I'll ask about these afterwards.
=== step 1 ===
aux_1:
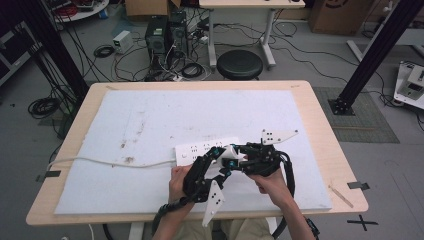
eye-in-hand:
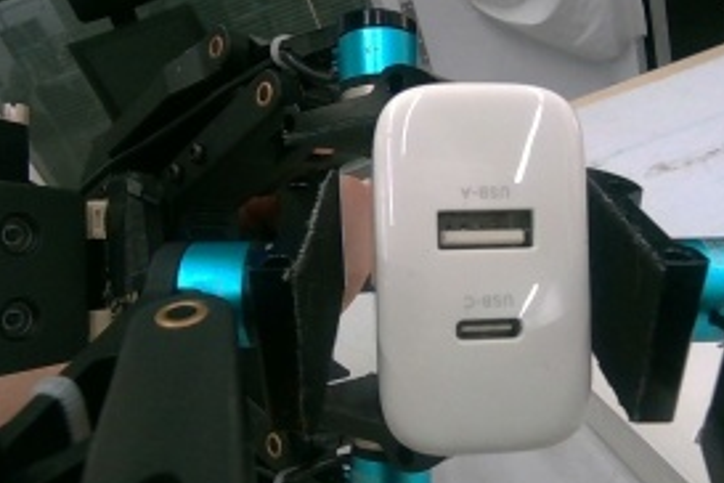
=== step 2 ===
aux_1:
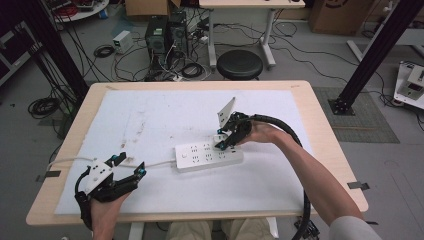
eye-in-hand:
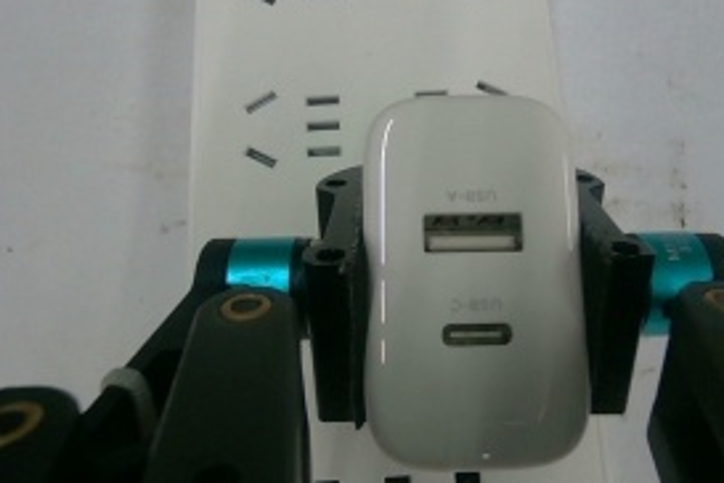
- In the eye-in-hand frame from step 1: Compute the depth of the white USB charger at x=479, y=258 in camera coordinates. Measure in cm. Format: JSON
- {"estimate_cm": 9.4}
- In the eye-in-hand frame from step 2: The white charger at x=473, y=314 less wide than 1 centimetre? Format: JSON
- {"estimate": false}
